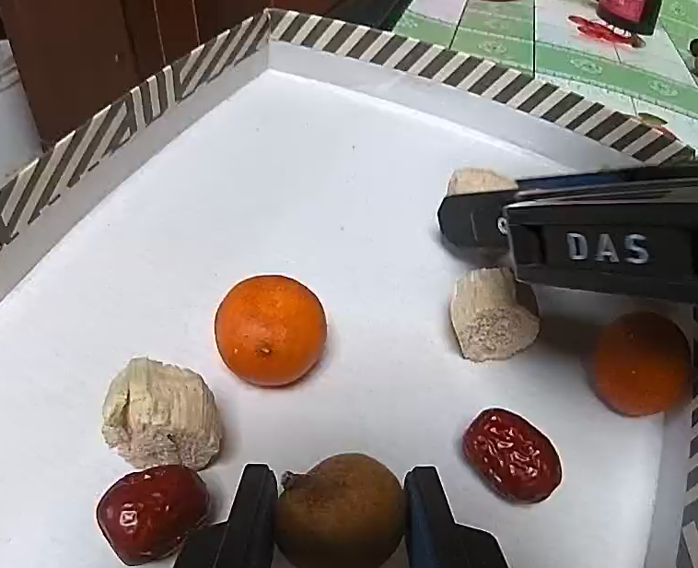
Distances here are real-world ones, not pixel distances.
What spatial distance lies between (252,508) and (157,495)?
0.033 meters

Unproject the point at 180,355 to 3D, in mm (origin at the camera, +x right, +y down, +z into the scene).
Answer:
(-50, 21, 164)

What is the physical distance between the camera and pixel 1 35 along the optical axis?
154.9cm

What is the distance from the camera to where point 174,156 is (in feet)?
0.762

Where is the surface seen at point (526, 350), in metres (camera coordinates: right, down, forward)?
(0.057, 0.021, 0.175)

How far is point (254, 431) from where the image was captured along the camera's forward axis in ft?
0.491

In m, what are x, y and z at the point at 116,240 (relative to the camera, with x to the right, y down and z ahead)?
(-0.084, -0.017, 0.195)

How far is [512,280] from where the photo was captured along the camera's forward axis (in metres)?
0.164

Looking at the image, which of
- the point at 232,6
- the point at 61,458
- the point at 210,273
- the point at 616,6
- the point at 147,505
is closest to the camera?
the point at 147,505

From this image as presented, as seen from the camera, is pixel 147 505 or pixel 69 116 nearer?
pixel 147 505

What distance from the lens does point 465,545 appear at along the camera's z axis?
0.088 meters

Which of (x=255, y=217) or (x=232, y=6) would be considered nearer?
(x=255, y=217)

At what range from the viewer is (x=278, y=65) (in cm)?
28.7

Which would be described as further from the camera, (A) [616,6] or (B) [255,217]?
(A) [616,6]

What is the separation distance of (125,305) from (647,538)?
0.574ft

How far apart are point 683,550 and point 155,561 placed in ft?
0.431

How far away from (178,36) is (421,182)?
1345mm

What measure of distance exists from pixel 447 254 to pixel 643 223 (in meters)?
0.111

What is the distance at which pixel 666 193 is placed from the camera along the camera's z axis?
103mm

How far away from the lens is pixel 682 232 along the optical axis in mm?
89

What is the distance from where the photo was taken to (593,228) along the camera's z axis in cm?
10.6

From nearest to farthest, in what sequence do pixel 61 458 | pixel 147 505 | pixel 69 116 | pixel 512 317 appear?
pixel 147 505
pixel 61 458
pixel 512 317
pixel 69 116

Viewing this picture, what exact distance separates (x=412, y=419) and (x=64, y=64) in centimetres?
154.9
